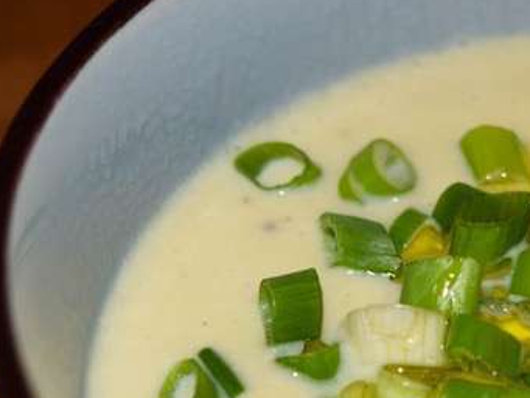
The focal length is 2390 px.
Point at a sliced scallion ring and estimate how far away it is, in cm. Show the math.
Location: (277, 167)
Edge pixels: (233, 160), (320, 171)
Size in pixels = √((320 - 233)² + (171 - 160)²) = 88 px
Real size ≈ 1.1 cm
Distance from the camera = focal length × real size / size in pixels = 2390 × 1.1 / 88 = 29.9 cm
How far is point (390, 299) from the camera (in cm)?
28.1
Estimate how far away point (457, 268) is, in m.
0.275
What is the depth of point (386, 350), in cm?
27.1
